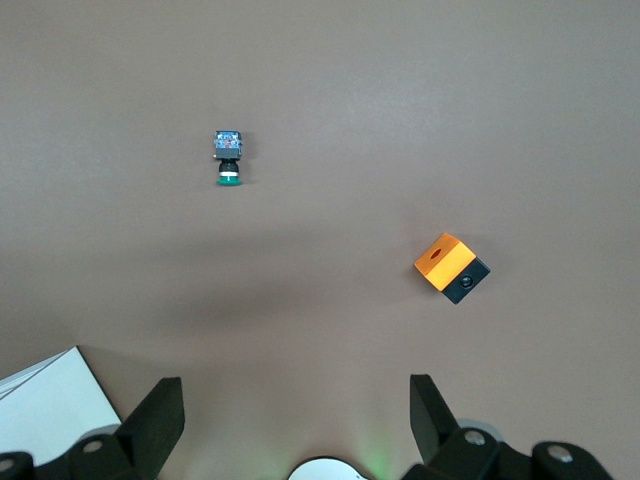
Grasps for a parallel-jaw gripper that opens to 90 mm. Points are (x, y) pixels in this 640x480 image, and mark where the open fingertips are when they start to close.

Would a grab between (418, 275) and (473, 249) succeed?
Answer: Yes

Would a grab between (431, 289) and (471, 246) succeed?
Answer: Yes

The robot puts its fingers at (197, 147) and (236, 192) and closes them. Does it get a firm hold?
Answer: No

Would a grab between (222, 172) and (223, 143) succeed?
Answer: No

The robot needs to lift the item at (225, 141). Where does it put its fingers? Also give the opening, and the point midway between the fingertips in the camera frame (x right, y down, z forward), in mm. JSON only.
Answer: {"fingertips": [[211, 157], [249, 159]], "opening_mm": 58, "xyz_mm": [-140, -127, 592]}

